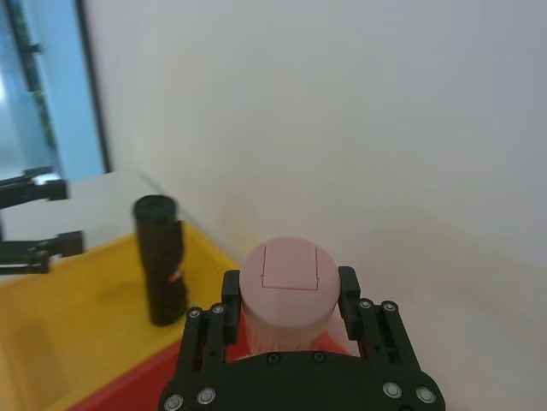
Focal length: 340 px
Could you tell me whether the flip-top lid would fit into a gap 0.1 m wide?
yep
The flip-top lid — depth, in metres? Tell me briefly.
Maybe 0.153 m.
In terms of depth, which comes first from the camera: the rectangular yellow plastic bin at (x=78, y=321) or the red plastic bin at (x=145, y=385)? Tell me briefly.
the red plastic bin
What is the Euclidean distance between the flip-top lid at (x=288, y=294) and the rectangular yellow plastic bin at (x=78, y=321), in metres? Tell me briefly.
Roughly 0.357 m.
